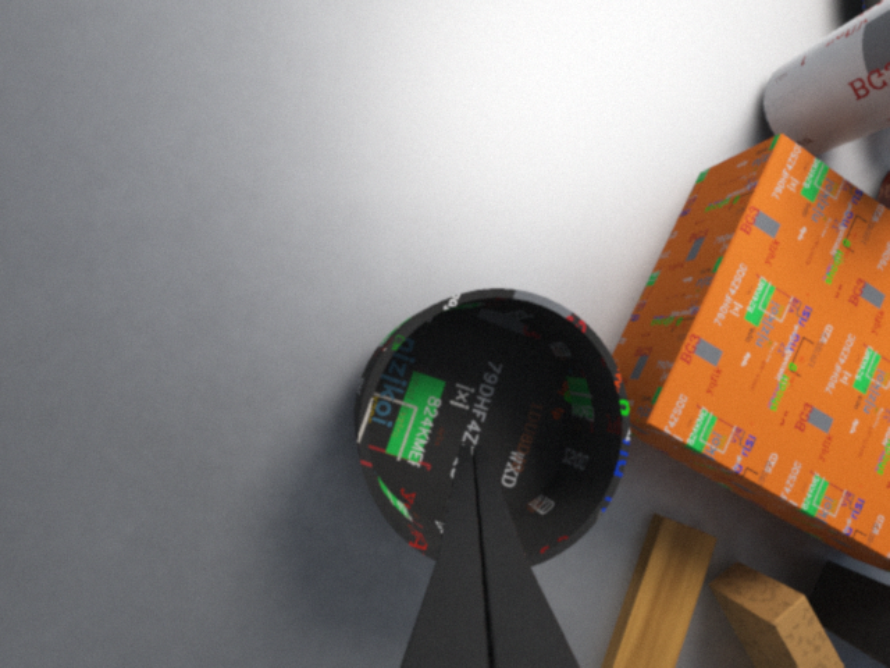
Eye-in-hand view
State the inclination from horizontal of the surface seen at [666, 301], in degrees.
90
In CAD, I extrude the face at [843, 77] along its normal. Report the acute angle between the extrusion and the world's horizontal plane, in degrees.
0
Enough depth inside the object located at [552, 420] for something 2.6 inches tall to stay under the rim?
nope
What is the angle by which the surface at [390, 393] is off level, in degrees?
0
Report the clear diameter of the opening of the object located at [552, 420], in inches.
3.9
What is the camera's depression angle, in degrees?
78
